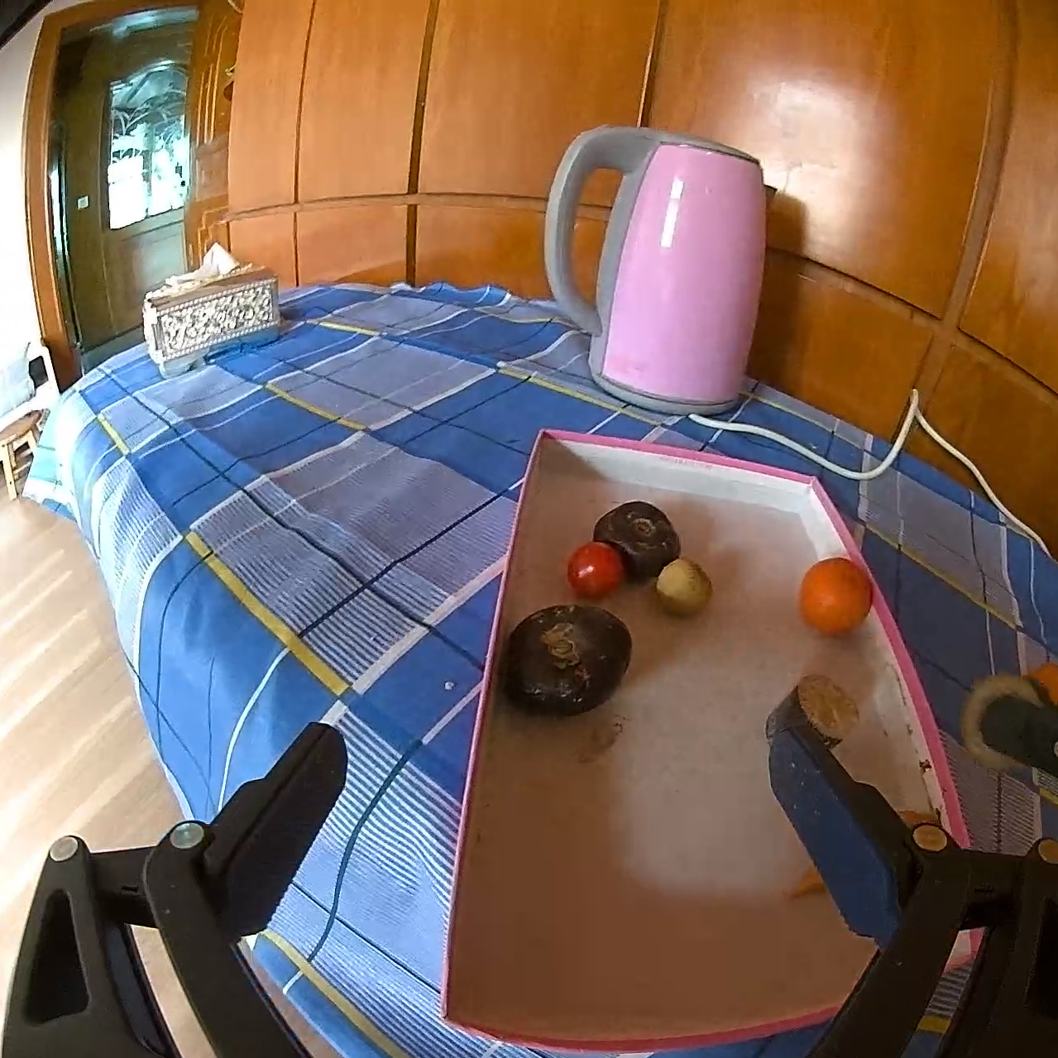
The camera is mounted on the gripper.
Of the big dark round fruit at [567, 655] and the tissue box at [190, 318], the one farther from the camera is the tissue box.
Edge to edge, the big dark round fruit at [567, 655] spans 46 millimeters.
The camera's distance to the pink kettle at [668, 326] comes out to 368 millimeters.
